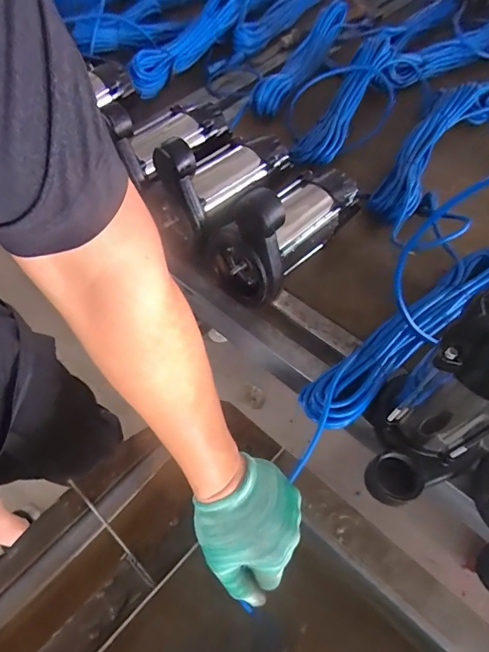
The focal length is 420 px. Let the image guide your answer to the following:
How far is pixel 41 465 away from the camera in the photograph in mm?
548

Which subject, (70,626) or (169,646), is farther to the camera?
(169,646)

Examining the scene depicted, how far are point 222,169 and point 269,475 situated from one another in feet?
1.615

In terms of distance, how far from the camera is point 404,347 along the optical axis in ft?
1.793

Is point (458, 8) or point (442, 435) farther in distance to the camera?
point (458, 8)

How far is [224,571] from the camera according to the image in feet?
1.217

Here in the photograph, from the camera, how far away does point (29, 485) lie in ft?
3.824

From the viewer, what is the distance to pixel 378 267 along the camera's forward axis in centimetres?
66.3

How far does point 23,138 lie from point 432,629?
540mm

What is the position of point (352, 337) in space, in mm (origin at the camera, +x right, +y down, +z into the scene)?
(144, 20, 603)

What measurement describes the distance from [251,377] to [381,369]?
2.997 feet

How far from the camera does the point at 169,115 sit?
73.7 centimetres

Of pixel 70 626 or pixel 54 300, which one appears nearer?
pixel 54 300

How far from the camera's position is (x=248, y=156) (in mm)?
674

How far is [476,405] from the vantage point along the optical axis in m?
0.446

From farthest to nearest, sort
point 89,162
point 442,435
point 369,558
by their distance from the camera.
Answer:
point 442,435, point 369,558, point 89,162

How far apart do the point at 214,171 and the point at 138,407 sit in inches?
19.34

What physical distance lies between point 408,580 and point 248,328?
352mm

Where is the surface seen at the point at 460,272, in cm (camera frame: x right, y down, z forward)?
(28.3, -6.6, 61.0)

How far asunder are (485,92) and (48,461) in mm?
982

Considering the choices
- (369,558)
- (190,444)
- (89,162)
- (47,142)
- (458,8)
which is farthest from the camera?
(458,8)

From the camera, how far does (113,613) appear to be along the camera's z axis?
0.383m

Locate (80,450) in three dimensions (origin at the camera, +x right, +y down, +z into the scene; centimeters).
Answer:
(-22.9, 17.5, 54.4)
